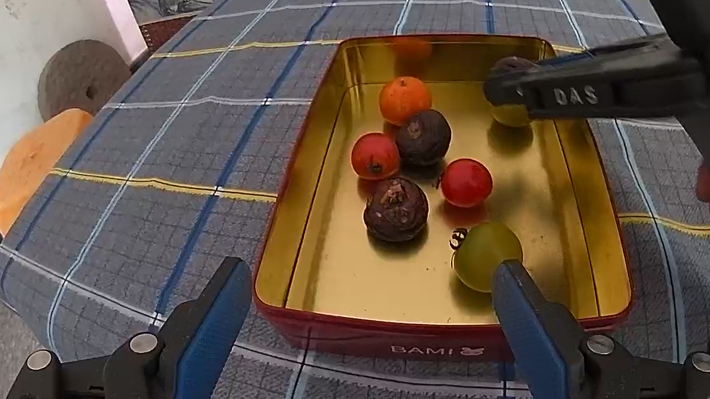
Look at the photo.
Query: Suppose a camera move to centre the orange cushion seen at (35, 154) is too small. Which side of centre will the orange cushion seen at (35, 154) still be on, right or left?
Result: Left.
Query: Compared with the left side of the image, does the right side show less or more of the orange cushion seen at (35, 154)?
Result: Less.
